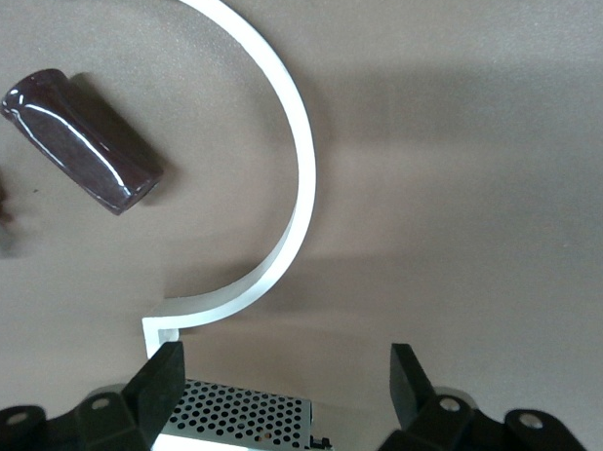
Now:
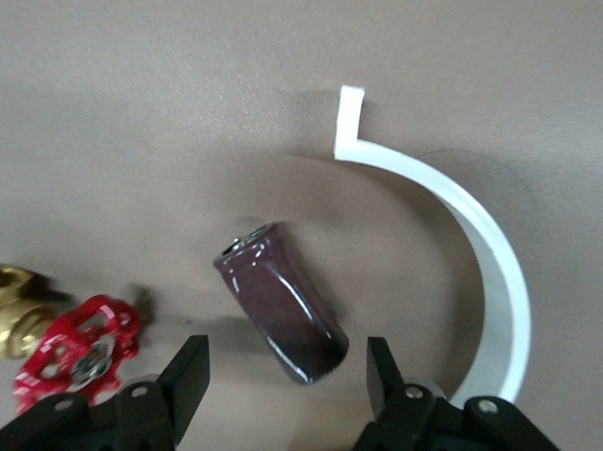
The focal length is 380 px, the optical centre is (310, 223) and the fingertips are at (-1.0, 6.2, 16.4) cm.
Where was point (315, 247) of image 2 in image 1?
[118, 91]
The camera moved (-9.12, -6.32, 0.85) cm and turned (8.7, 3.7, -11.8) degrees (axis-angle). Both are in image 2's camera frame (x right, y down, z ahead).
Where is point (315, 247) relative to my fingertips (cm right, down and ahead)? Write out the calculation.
Match in image 1: (118, 91)
Lens distortion: small
With the camera's turn undone = (118, 91) rotated by (-8.7, -3.7, 11.8) degrees = (122, 112)
Parallax in x = 122 - 315 = -193 px
Pixels from centre = 122 - 310 = -188 px
Depth = (focal length × move right - pixels from centre × move ahead) / parallax = (380 × (-9.12) - (-188) × 0.85) / (-193) = (-3465.6 - (-159.8)) / (-193) = -3305.8 / (-193) = 17.1 cm
Right of the camera = (x - centre x) × depth / focal length = (315 - 310) × 17.1 / 380 = 0.2 cm
Down from the camera = (y - centre y) × depth / focal length = (247 - 223) × 17.1 / 380 = 1.1 cm
From the fingertips = (right, down, depth) - fingertips = (0.2, 1.1, 17.1) - (-1.0, 6.2, 16.4) = (1.2, -5.1, 0.7) cm
Between the fingers? no
